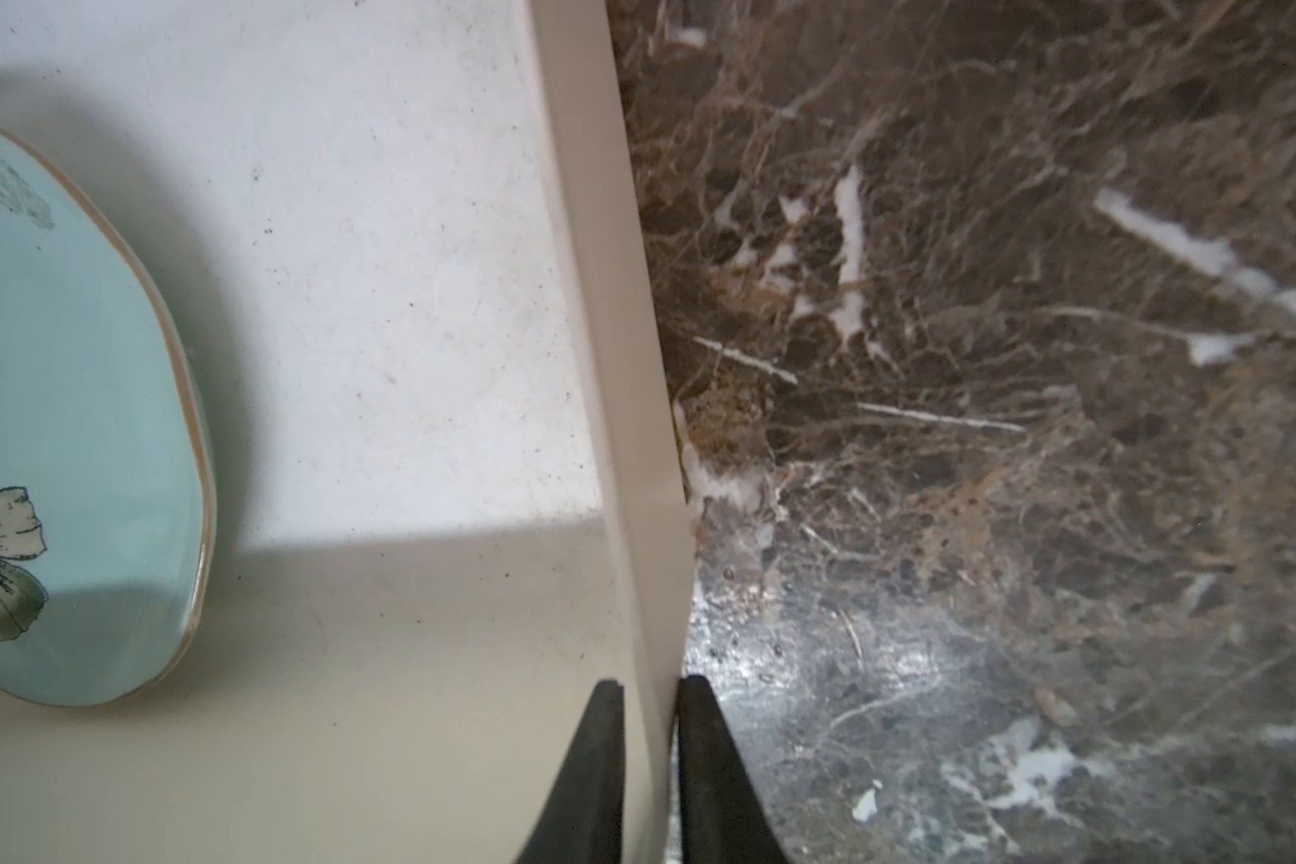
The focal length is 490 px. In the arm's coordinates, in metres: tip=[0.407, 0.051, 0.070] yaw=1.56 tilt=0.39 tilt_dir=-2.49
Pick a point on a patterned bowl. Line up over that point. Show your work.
Patterned bowl: at (84, 433)
Where the gripper would land: (693, 575)
Offset right in the image ≈ -0.209 m
Offset up in the image ≈ 0.037 m
Image right, in the arm's axes = (cos(yaw), sin(yaw)) = (cos(1.56), sin(1.56)) = (0.011, 1.000)
Image up, in the arm's axes = (-sin(yaw), cos(yaw)) = (-1.000, 0.011)
Move = offset right × image right + offset up × image up = -0.209 × (0.011, 1.000) + 0.037 × (-1.000, 0.011) = (-0.039, -0.209) m
New position = tip + move = (0.407, 0.051) + (-0.039, -0.209) = (0.368, -0.158) m
Distance to move = √((-0.039)² + (-0.209)²) = 0.213 m
Lined up before moving (within 0.02 m)? 0.213 ≥ 0.02, so no
